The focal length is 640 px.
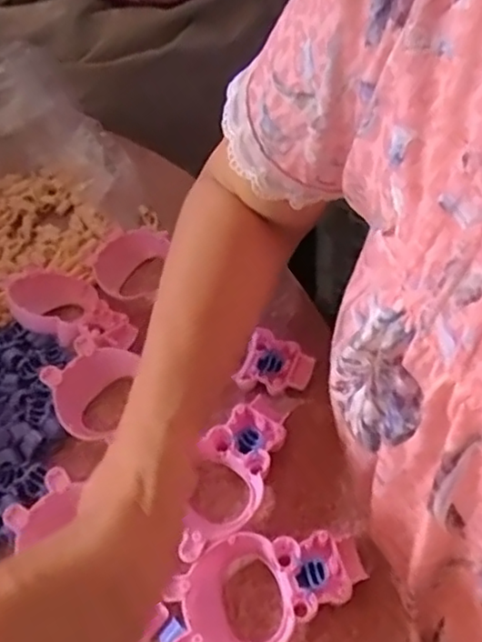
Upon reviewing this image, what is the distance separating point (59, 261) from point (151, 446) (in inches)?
10.27

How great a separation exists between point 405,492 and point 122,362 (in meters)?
0.215

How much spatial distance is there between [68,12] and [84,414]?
1.467 feet

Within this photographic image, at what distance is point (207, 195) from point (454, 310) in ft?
0.721

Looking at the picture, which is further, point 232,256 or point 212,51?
point 212,51

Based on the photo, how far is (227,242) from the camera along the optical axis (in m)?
0.374

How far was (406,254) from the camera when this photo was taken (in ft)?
0.791

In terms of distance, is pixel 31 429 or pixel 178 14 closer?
pixel 31 429

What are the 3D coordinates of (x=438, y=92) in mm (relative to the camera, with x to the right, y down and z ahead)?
(69, -80, 217)

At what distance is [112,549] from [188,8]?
1.987ft

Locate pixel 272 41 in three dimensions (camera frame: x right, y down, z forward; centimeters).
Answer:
(1.6, -14.1, 31.6)

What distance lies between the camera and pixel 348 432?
32.6 centimetres

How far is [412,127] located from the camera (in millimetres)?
225

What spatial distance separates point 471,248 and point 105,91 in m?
0.545

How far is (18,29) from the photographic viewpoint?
2.147 feet

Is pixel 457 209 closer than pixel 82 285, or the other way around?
pixel 457 209

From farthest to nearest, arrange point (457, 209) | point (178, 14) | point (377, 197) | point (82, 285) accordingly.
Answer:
1. point (178, 14)
2. point (82, 285)
3. point (377, 197)
4. point (457, 209)

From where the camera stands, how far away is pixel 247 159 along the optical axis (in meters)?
0.349

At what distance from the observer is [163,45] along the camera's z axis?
2.237 feet

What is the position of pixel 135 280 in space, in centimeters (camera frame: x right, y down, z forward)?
(-8.1, -3.2, 50.3)

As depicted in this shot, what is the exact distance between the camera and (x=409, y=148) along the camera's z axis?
0.228 m

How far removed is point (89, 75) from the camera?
65.8 centimetres

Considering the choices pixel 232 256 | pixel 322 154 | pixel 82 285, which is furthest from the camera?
pixel 82 285
